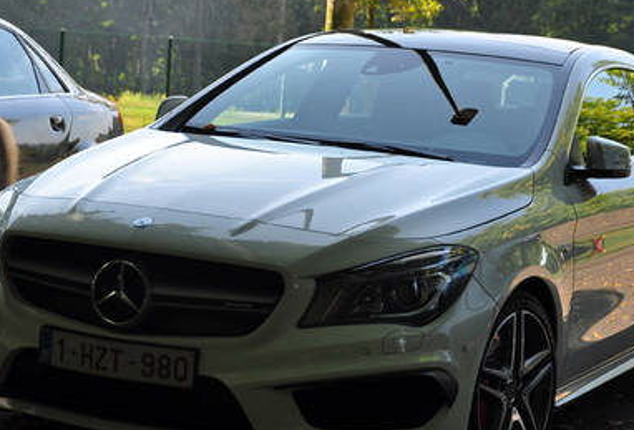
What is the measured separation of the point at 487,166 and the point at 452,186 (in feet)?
1.23

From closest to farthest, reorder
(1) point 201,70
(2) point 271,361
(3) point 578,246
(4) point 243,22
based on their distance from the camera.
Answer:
(2) point 271,361, (3) point 578,246, (1) point 201,70, (4) point 243,22

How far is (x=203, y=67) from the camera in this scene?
26.3m

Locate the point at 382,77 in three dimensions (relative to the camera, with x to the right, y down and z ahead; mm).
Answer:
(290, -608, 4885)

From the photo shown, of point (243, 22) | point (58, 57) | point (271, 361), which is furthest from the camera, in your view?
point (243, 22)

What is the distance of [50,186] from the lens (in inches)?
154

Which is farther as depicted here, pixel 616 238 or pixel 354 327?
pixel 616 238

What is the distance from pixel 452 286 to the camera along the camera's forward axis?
3.43 meters

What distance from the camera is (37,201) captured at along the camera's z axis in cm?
377

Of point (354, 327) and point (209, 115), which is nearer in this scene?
point (354, 327)

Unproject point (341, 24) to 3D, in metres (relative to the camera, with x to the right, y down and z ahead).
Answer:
(0.21, -1.70, 9.84)

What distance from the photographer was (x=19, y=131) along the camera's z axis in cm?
660

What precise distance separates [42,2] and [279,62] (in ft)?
229

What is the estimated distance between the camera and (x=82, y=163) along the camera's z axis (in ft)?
13.7

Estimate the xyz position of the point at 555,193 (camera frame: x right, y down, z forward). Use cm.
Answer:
(91, -8, 423)

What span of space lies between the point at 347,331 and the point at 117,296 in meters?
0.72

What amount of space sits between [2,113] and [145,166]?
2.77 metres

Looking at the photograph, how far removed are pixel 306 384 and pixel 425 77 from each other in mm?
1966

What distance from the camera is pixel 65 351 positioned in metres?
3.45

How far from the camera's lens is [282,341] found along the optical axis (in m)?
3.25

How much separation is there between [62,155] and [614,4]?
73210mm

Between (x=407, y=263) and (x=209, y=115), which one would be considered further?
(x=209, y=115)

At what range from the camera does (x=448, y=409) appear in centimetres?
345
